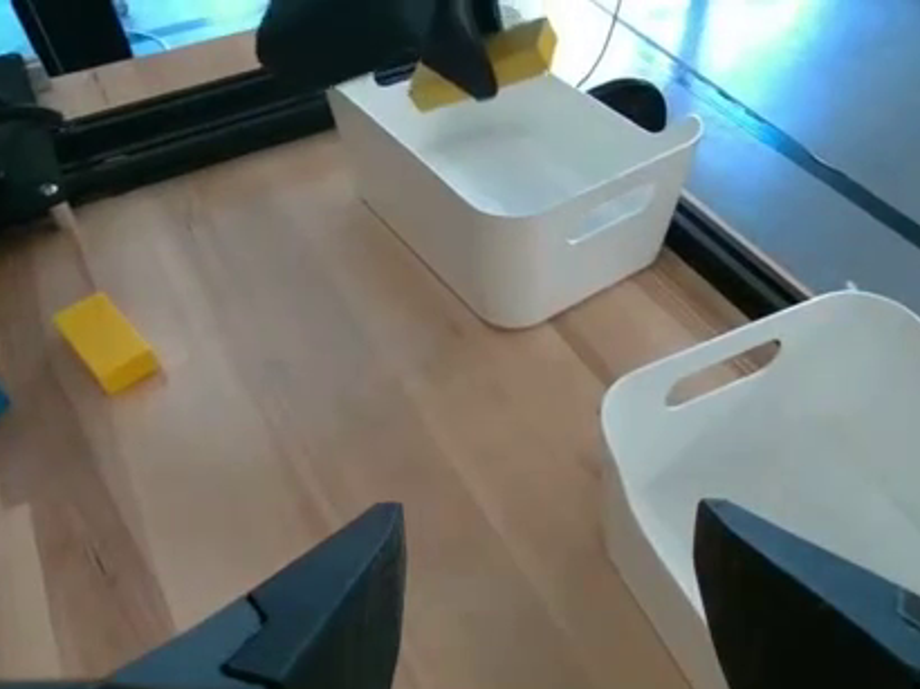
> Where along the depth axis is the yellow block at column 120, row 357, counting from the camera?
Approximately 36.9 cm.
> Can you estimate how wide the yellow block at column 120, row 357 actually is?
Approximately 2.9 cm.
